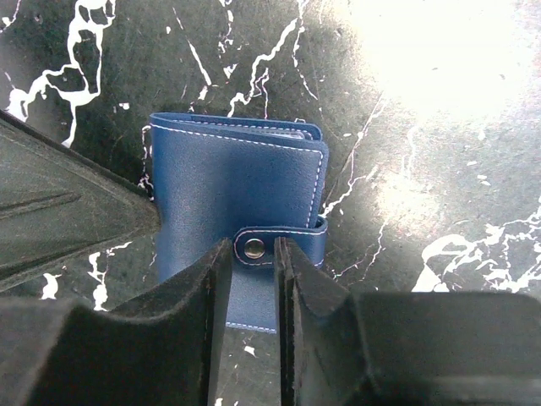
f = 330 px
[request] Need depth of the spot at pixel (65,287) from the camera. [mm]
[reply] approx. 203 mm
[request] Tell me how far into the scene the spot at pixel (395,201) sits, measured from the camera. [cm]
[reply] approx. 14.9 cm
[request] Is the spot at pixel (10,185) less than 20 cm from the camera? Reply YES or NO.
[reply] YES
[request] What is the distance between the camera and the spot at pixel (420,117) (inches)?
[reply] approx. 5.3 in
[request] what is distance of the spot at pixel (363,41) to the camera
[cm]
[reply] approx. 12.6 cm
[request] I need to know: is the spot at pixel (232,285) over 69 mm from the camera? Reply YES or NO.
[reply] YES
